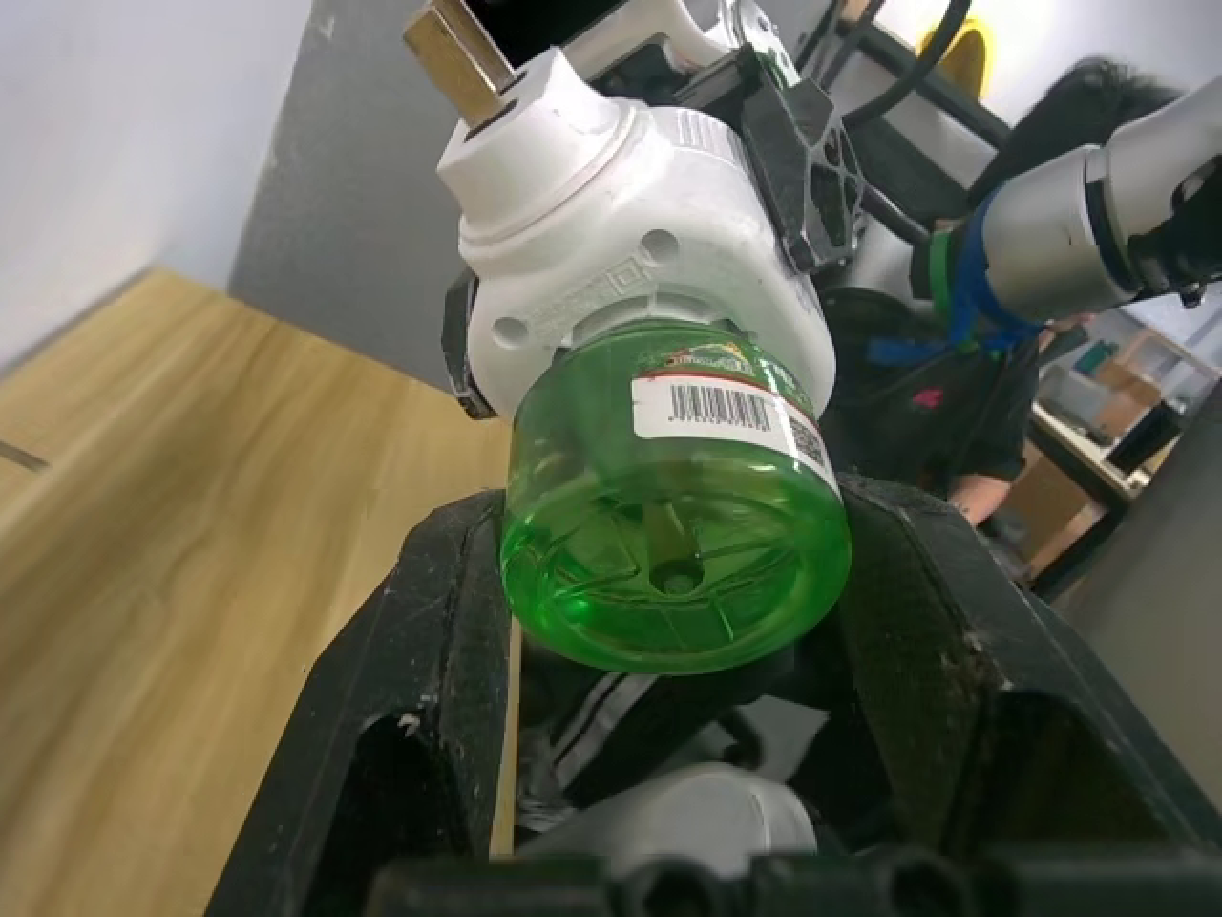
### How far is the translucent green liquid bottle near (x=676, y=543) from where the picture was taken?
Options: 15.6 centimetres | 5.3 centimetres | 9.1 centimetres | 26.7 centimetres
9.1 centimetres

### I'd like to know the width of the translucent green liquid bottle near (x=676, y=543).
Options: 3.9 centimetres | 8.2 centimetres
3.9 centimetres

